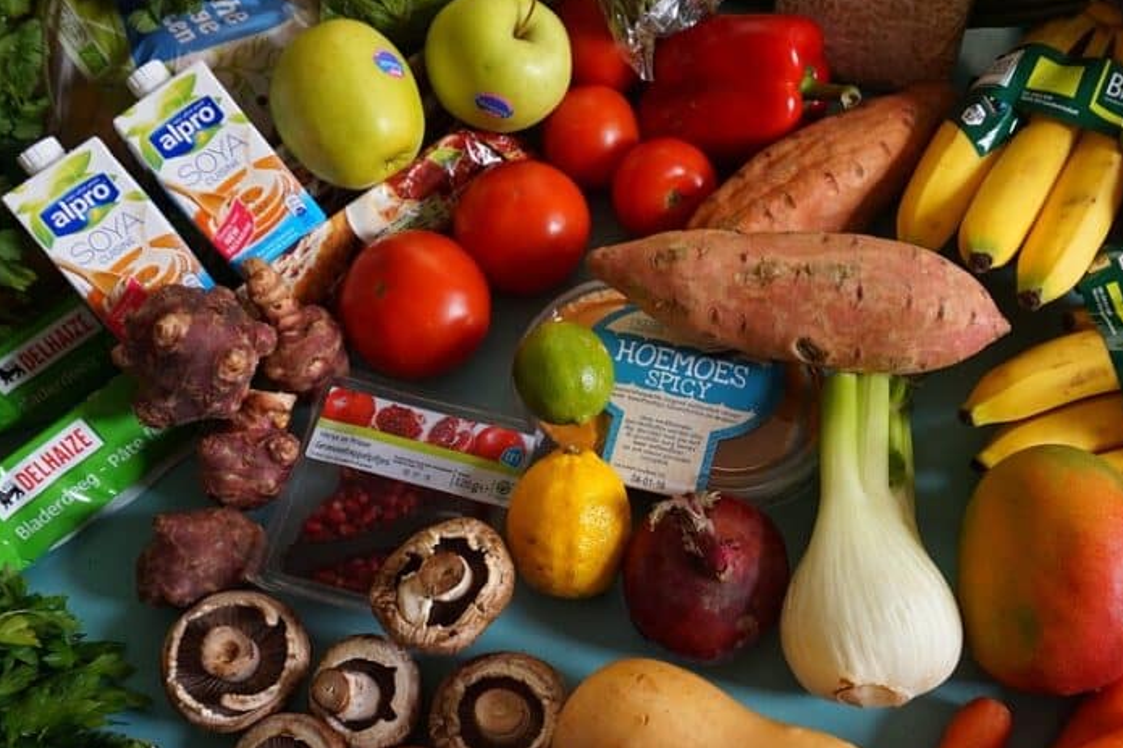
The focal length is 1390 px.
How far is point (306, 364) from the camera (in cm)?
66.0
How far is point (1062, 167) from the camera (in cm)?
69.1
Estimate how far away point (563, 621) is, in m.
0.655
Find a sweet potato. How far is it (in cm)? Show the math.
Position in the image: (808, 296)
Edges: (587, 265), (1005, 323)
Span in the image = √((1005 - 587)² + (323 - 265)²) = 422 px
Real span ≈ 19.3 cm
Depth = focal length · real span / span in the image = 1390 · 19.3 / 422 = 63.6 cm
